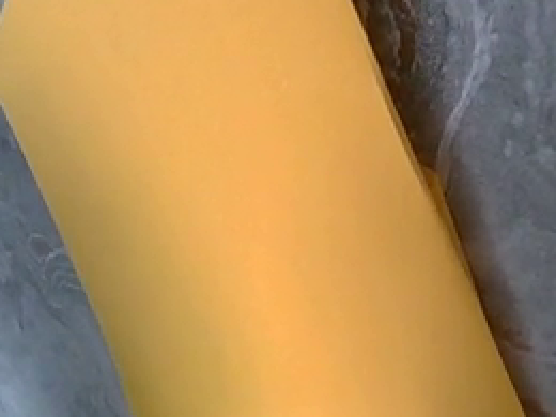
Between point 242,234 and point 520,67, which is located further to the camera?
point 242,234

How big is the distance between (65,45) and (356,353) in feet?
0.27

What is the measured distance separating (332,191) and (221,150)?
2.4 centimetres

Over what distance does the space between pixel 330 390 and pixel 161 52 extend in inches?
2.18

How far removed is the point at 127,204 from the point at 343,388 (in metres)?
0.06

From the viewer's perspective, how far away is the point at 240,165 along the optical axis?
11.9 centimetres

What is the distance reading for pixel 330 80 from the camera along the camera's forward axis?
3.94 inches

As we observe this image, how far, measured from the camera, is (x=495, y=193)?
0.08 metres

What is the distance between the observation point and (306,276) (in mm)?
112

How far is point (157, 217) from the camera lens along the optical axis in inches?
5.64

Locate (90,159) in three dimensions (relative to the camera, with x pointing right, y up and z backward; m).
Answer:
(-0.033, 0.008, -0.159)

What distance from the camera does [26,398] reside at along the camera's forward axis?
0.852ft

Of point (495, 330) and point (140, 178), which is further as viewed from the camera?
point (140, 178)

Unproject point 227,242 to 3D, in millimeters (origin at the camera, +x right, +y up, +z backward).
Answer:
(-7, -5, -126)

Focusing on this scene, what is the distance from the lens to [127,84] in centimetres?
14.1

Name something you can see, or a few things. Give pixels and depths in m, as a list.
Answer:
- paper [257, 291]: 0.122 m

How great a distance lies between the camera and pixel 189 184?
13.2cm
